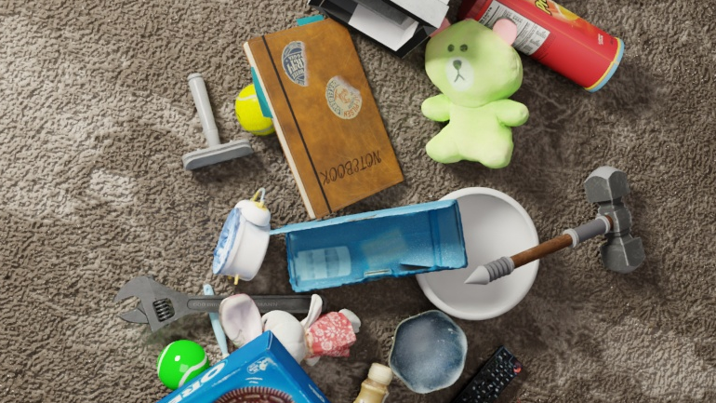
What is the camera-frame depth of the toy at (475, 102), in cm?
112.8
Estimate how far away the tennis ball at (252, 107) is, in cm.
108.4
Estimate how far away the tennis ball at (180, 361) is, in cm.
107.7
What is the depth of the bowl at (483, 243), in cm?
115.5
